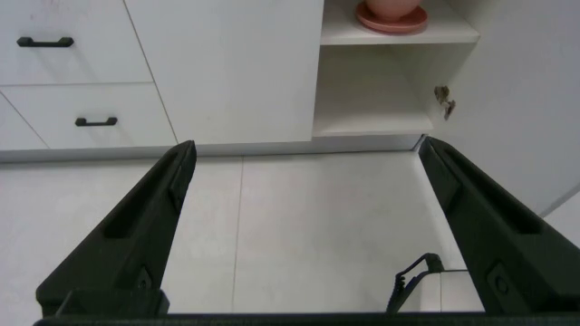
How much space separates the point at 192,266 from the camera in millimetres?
726

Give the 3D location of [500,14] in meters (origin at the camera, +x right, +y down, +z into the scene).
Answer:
(0.442, -0.327, 0.623)

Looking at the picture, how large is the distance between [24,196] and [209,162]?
1.760 ft

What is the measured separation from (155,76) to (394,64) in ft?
2.670

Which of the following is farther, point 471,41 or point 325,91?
point 325,91

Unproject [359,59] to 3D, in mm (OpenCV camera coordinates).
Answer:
(254, -410, 1101)

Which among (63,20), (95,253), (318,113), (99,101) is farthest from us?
(318,113)

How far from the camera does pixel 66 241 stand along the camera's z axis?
0.767m

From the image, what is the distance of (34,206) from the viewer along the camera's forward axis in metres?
0.836

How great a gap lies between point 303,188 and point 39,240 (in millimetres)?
711

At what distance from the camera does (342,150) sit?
96.5cm

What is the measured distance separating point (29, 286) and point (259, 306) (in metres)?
0.541

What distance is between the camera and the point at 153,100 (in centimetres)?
73.1

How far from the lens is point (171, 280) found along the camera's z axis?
0.704m

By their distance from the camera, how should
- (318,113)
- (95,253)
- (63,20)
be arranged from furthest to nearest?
(318,113) → (63,20) → (95,253)

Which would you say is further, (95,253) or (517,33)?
(517,33)

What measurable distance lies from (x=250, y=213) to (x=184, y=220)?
17.9cm

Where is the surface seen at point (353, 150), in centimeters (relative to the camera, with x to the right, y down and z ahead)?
(20.5, -6.1, 96.8)

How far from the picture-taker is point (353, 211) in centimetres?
83.2

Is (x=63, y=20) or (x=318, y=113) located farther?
(x=318, y=113)

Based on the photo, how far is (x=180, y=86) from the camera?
702mm

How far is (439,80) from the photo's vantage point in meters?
0.837

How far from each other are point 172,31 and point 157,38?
0.125ft
